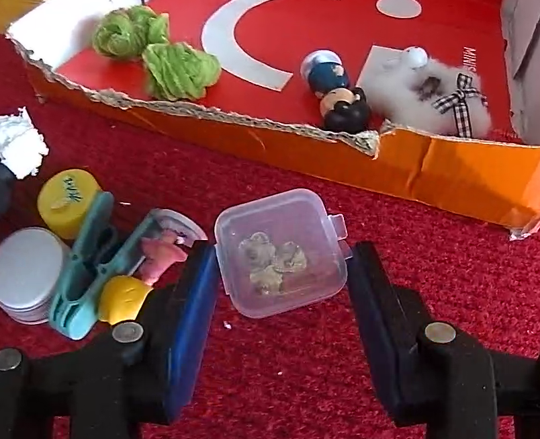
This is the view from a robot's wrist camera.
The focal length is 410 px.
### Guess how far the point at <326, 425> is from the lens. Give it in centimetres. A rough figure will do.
12 cm, roughly.

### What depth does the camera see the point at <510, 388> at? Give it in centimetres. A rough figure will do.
That's 7 cm.

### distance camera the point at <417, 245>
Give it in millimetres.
Depth: 154 mm.

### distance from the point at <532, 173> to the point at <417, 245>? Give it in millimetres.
Around 53 mm.

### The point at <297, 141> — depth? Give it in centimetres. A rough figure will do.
It's roughly 14 cm from the lens.

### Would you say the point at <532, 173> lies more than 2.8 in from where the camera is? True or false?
True.

